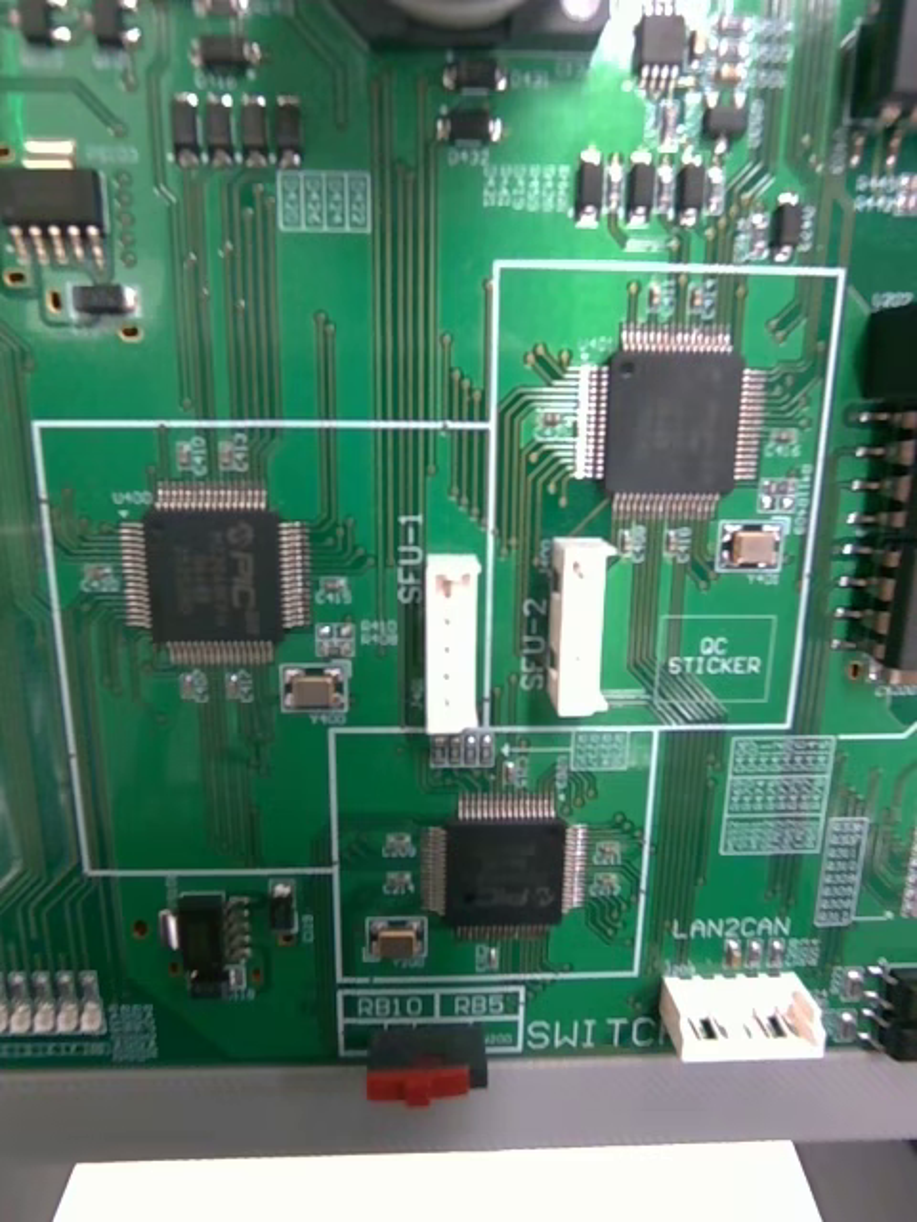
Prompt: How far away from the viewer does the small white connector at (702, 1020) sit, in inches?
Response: 2.5 inches

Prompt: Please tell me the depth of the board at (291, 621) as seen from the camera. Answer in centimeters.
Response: 5.6 centimeters

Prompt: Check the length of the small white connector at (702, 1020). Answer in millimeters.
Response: 13 millimeters

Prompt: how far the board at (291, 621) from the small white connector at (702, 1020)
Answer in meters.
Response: 0.049 meters

